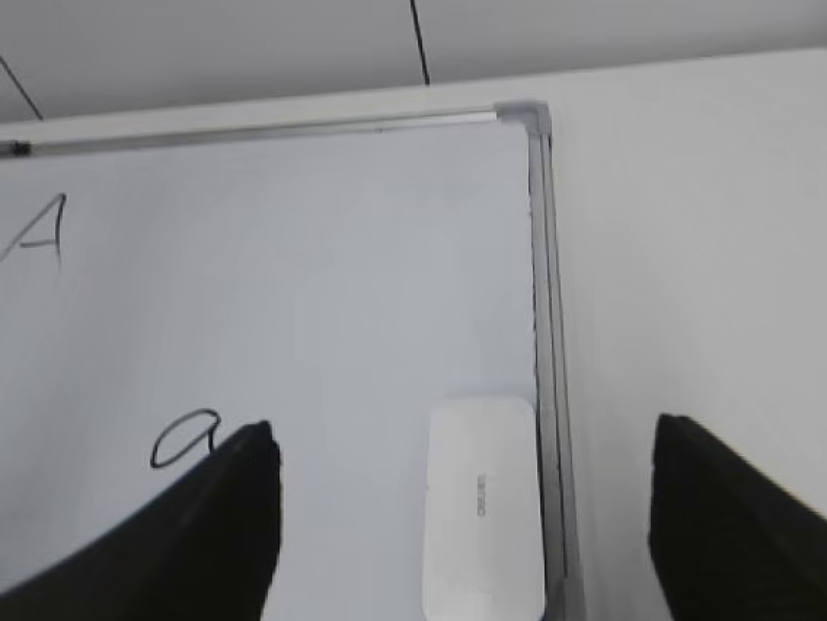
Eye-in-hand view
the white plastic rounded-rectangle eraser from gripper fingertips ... 26.8 cm.
